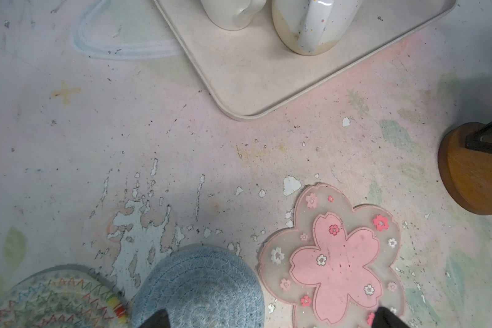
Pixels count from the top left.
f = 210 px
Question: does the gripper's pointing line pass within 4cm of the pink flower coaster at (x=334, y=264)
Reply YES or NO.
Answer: NO

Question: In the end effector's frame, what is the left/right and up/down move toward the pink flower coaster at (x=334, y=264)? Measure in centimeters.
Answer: right: 6.6cm / down: 6.5cm

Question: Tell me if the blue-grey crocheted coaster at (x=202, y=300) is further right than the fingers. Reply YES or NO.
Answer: NO

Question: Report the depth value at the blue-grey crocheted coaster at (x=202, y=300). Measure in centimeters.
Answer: about 18.1cm

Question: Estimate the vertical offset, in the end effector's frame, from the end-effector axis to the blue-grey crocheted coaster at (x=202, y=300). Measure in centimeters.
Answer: down: 6.9cm

